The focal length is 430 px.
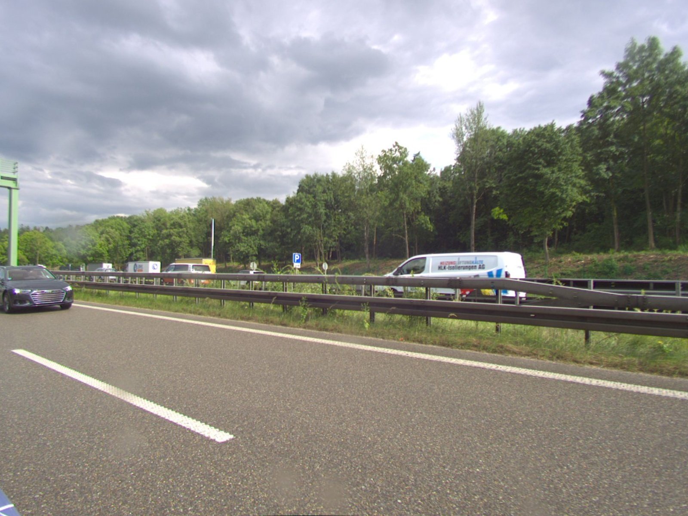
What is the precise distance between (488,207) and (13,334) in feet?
191

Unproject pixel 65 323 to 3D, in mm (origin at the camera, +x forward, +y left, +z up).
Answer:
(10376, 7078, -1609)

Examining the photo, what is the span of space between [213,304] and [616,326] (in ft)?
34.5

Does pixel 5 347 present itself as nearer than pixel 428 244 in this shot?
Yes

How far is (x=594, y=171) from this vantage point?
37.1 metres

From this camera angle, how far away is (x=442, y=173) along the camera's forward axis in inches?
2951

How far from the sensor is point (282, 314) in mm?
10717

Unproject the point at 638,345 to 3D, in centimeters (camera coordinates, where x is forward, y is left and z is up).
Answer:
(682, -440, -127)

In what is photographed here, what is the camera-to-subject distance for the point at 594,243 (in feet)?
148

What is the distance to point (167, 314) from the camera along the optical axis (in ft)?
40.1

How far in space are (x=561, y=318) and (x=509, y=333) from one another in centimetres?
97

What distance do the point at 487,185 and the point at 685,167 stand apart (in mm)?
20302

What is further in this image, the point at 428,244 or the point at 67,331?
the point at 428,244

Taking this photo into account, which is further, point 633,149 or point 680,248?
point 633,149

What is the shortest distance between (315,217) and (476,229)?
2393 centimetres

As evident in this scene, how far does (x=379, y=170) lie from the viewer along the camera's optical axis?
47.9 m

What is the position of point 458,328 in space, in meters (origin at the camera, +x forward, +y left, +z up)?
(8.24, -2.12, -1.28)

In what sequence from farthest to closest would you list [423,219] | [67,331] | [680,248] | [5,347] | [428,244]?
[428,244] → [423,219] → [680,248] → [67,331] → [5,347]

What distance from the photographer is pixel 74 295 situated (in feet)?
59.2

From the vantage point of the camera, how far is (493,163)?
56757mm

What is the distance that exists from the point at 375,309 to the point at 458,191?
175ft

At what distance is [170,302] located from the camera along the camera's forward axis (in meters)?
14.0

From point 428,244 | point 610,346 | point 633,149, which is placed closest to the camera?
point 610,346
